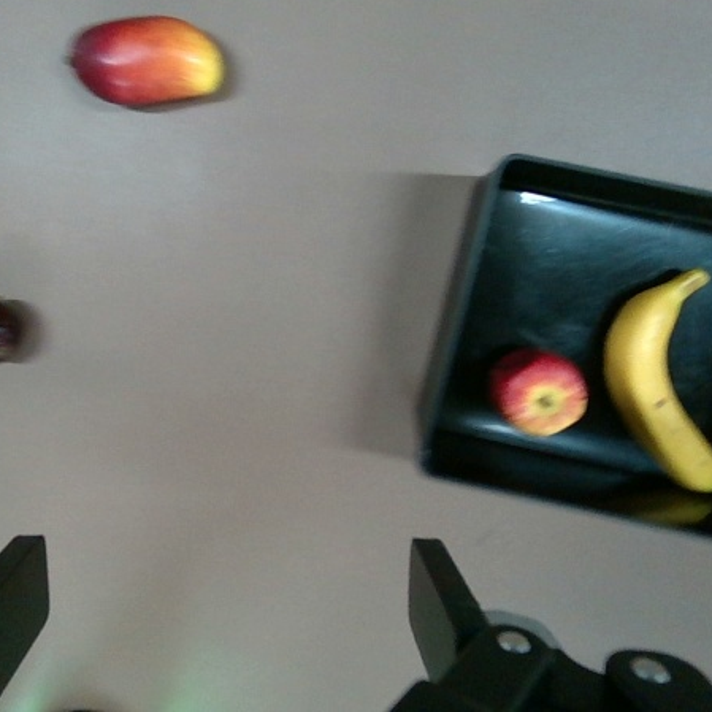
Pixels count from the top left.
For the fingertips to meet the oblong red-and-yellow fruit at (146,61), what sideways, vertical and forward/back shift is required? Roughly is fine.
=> The fingertips need to go 8cm to the left, 25cm up and 33cm forward.
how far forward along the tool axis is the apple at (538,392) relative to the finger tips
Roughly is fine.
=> Roughly 32cm ahead of the tips.
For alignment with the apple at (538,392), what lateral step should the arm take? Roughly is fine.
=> Just about 22cm to the right.
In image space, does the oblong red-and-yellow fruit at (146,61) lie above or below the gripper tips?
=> The oblong red-and-yellow fruit at (146,61) appears above the gripper tips in the picture.
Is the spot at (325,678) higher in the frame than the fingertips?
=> No.
